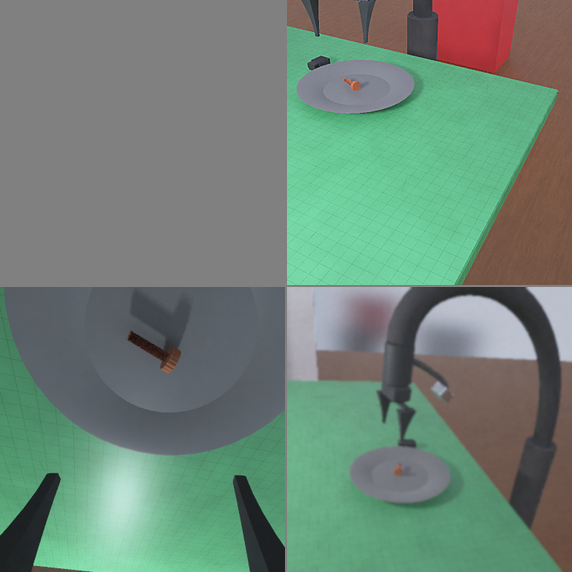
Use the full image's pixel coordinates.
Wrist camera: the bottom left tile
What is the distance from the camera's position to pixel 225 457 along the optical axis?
268 millimetres

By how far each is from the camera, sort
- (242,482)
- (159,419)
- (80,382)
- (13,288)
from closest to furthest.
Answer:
1. (242,482)
2. (13,288)
3. (80,382)
4. (159,419)

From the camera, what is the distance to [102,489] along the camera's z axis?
12.98 inches

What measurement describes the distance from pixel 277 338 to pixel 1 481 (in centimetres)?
35.8

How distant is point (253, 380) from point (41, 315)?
166mm

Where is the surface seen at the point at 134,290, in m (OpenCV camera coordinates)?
(-0.005, -0.093, 0.161)

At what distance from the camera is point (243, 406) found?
0.679ft

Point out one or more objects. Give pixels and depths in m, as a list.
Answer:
- plate (212, 377): 0.198 m
- bolt (165, 357): 0.177 m

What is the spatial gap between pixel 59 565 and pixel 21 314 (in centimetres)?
54.2

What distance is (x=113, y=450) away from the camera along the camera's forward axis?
10.85 inches

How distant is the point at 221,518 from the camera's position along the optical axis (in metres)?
0.36

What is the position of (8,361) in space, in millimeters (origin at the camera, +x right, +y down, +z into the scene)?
(-112, -57, 211)

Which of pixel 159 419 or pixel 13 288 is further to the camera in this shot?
pixel 159 419

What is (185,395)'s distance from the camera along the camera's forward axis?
0.21 m

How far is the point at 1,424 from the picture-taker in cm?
26.3

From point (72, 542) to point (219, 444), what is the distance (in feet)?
1.17

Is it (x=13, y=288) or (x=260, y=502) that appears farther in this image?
(x=260, y=502)

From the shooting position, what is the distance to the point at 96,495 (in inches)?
13.47
